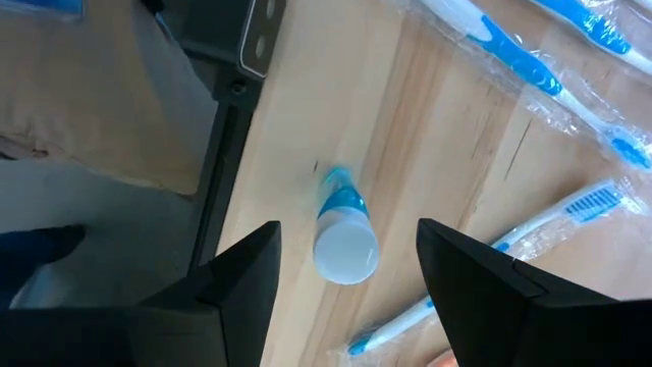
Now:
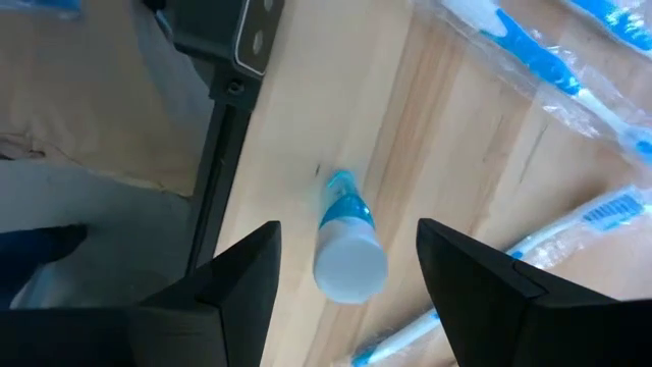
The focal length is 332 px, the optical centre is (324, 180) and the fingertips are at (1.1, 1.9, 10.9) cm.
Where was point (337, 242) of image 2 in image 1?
[335, 227]
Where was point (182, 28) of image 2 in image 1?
[190, 34]
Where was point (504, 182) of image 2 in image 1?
[491, 178]
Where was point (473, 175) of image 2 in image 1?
[462, 171]
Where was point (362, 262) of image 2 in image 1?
[357, 247]
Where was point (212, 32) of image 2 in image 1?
[219, 38]
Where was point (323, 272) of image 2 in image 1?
[322, 256]
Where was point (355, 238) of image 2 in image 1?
[351, 224]
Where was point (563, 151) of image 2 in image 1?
[546, 148]
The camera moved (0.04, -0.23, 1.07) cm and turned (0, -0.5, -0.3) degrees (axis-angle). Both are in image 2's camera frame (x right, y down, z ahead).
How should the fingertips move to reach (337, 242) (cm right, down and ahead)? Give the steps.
Same point in image 1: (335, 227)
Lens distortion: small
Without the rotation = (335, 227) rotated by (0, 0.5, 0.3) degrees = (338, 227)
Disparity in y = 227 - 242 = -15 px
Pixels from centre = 227 - 180 = 47 px
Depth = (focal length × move down - pixels from centre × move ahead) / disparity = (332 × (-0.23) - 47 × 1.07) / (-15) = (-76.36 - 50.29) / (-15) = -126.65 / (-15) = 8.4 cm
Right of the camera = (x - centre x) × depth / focal length = (337 - 324) × 8.4 / 332 = 0.3 cm
Down from the camera = (y - centre y) × depth / focal length = (242 - 180) × 8.4 / 332 = 1.6 cm
Offset = (right, down, depth) - fingertips = (0.3, 1.6, 8.4) - (1.1, 1.9, 10.9) = (-0.8, -0.3, -2.5) cm
Would closing now pinch that exact spot? maybe
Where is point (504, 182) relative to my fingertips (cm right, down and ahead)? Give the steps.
Same point in image 1: (491, 178)
Lens distortion: small
Without the rotation = (491, 178) rotated by (0, 0.5, 0.3) degrees = (495, 179)
Disparity in x = 495 - 504 = -9 px, too small to triangulate
Depth ≈ 17.7 cm
Right of the camera = (x - centre x) × depth / focal length = (504 - 324) × 17.7 / 332 = 9.6 cm
Down from the camera = (y - centre y) × depth / focal length = (182 - 180) × 17.7 / 332 = 0.1 cm
Offset = (right, down, depth) - fingertips = (9.6, 0.1, 17.7) - (1.1, 1.9, 10.9) = (8.5, -1.8, 6.8) cm
Would closing now pinch that exact spot? no
